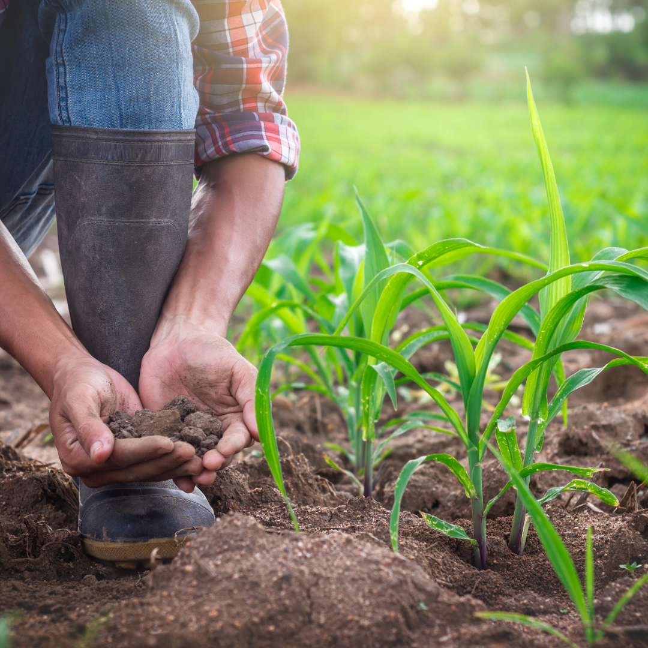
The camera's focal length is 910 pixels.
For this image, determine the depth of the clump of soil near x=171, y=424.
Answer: 28.5 inches
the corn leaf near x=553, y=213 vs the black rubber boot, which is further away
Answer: The black rubber boot
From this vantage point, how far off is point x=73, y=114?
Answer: 31.5 inches
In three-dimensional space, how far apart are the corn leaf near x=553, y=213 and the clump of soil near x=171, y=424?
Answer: 13.4 inches
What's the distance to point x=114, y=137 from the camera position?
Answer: 31.1 inches
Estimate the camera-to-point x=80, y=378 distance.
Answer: 28.3 inches
